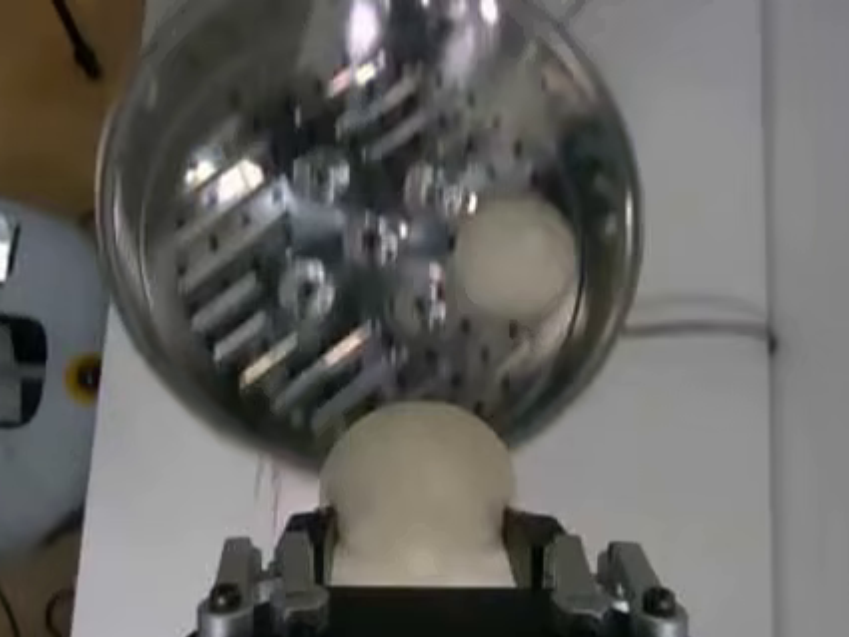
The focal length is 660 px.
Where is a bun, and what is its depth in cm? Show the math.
Location: (516, 260)
Edge pixels: (471, 306), (560, 217)
Apparent size = √((560 - 471)² + (306 - 217)²) = 126 px
True size ≈ 7.5 cm
Depth = focal length × true size / apparent size = 660 × 7.5 / 126 = 39.3 cm
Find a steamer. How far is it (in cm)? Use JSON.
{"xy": [172, 122], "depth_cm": 40.6}
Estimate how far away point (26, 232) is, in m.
1.053
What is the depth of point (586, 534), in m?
0.567
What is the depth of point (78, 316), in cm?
102.5
